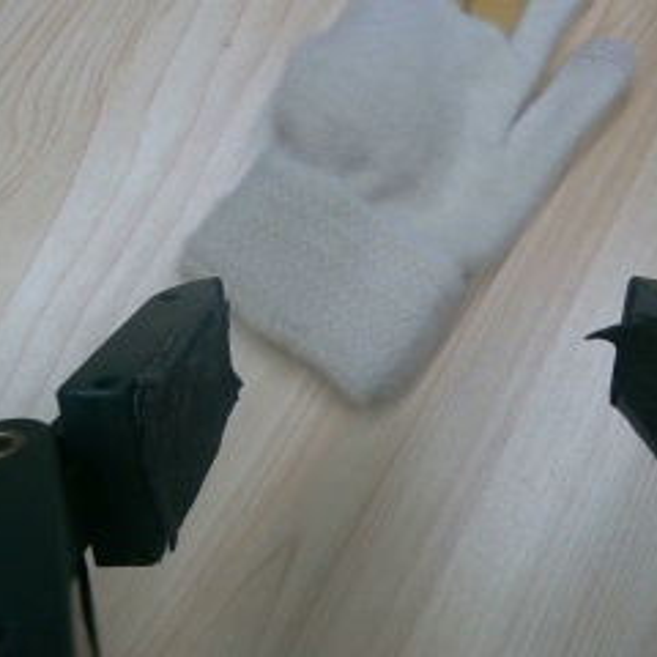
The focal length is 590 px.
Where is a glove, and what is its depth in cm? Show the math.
Position in the image: (406, 171)
Edges: (286, 69), (514, 235)
Size in the image = √((514 − 286)² + (235 − 69)²) = 282 px
Actual size ≈ 8.9 cm
Distance from the camera = focal length × actual size / size in the image = 590 × 8.9 / 282 = 18.6 cm
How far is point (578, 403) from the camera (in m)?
0.186
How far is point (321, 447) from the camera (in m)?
0.175
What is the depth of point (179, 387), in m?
0.083
